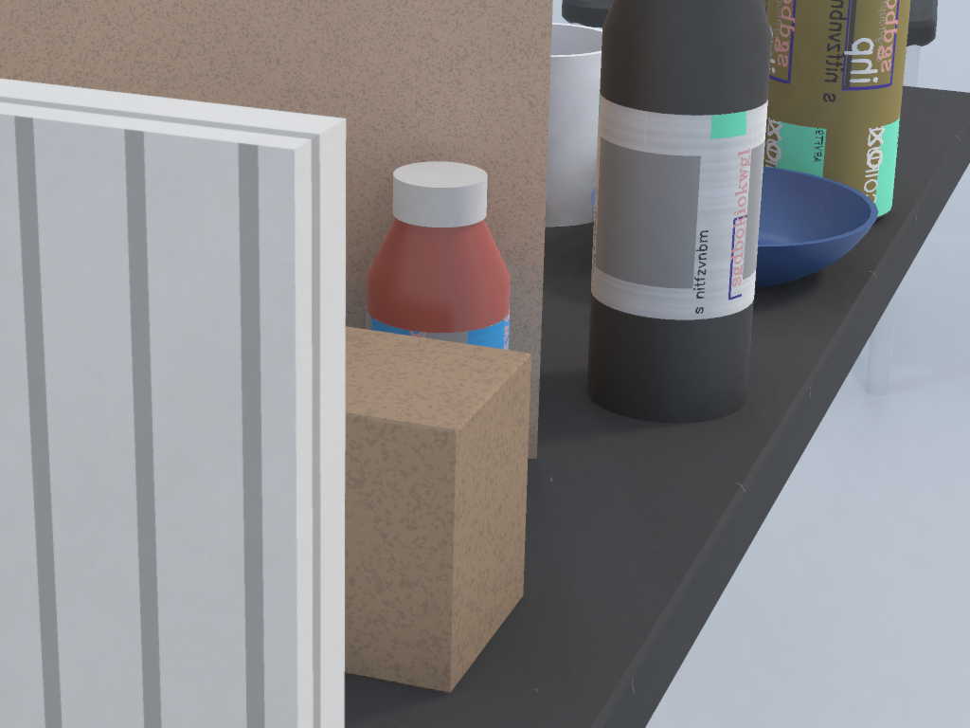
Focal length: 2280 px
Report the depth value at the spot at [411, 277]. Reply in plain English. It's about 71.6 cm away.
Quick one: depth of the spot at [377, 184]? Reply in plain English. Depth: 75.1 cm.
Which is nearer to the camera, would you say: the spot at [403, 25] or the spot at [263, 665]? Reply in plain English. The spot at [263, 665], it seems.
Using depth, how far is the spot at [263, 665] from the spot at [377, 184]? Reply in plain English. Somewhere around 39.2 cm.
depth of the spot at [535, 145]
Reply in plain English. 75.3 cm, roughly.
For this image, determine the depth of the spot at [142, 72]. Reply in plain English. It's 72.6 cm away.
How far is the spot at [221, 349] from the spot at [411, 277]? Reply in plain English. I get 36.0 cm.
What distance is the spot at [221, 349] from the camera at? Reply in plain English. The depth is 35.7 cm.
